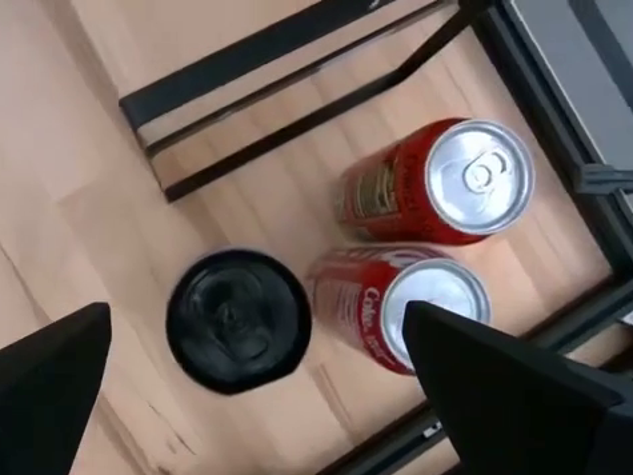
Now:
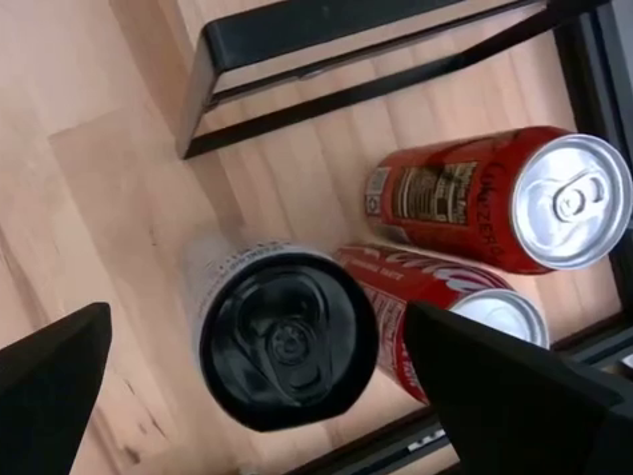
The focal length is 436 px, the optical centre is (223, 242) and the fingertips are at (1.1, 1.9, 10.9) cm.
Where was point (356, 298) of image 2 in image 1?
[289, 280]
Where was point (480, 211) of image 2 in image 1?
[406, 197]
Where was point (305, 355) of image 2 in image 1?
[252, 331]
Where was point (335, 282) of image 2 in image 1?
[270, 270]
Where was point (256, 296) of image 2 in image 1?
[206, 291]
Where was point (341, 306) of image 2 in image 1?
[278, 288]
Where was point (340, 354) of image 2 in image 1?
[283, 327]
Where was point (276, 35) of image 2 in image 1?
[166, 92]
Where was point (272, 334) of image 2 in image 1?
[223, 319]
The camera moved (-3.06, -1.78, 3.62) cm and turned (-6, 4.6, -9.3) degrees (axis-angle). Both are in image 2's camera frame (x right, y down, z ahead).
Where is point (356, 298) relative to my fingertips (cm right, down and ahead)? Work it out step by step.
In image 1: (289, 280)
Lens distortion: small
Corrected for the turn = (289, 280) rotated by (6, -4.6, 9.3) degrees = (250, 242)
Parallax in x = 250 − 356 = -106 px
Pixels from centre = 250 − 223 = 27 px
Depth = (focal length × move right − pixels from centre × move ahead) / parallax = (436 × (-3.06) − 27 × 3.62) / (-106) = (-1334.16 − 97.74) / (-106) = -1431.9 / (-106) = 13.5 cm
Right of the camera = (x − centre x) × depth / focal length = (356 − 223) × 13.5 / 436 = 4.1 cm
Down from the camera = (y − centre y) × depth / focal length = (298 − 242) × 13.5 / 436 = 1.7 cm
From the fingertips = (right, down, depth) − fingertips = (4.1, 1.7, 13.5) − (1.1, 1.9, 10.9) = (3.0, -0.2, 2.6) cm
Would closing now pinch that exact spot? no
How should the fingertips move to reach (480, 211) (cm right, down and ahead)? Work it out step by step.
In image 1: (406, 197)
Lens distortion: small
Corrected for the turn = (406, 197) rotated by (6, -4.6, 9.3) degrees = (377, 180)
Parallax in x = 377 − 480 = -103 px
Pixels from centre = 377 − 223 = 154 px
Depth = (focal length × move right − pixels from centre × move ahead) / parallax = (436 × (-3.06) − 154 × 3.62) / (-103) = (-1334.16 − 557.48) / (-103) = -1891.64 / (-103) = 18.4 cm
Right of the camera = (x − centre x) × depth / focal length = (480 − 223) × 18.4 / 436 = 10.8 cm
Down from the camera = (y − centre y) × depth / focal length = (211 − 242) × 18.4 / 436 = -1.3 cm
From the fingertips = (right, down, depth) − fingertips = (10.8, -1.3, 18.4) − (1.1, 1.9, 10.9) = (9.7, -3.2, 7.5) cm
Would closing now pinch that exact spot? no
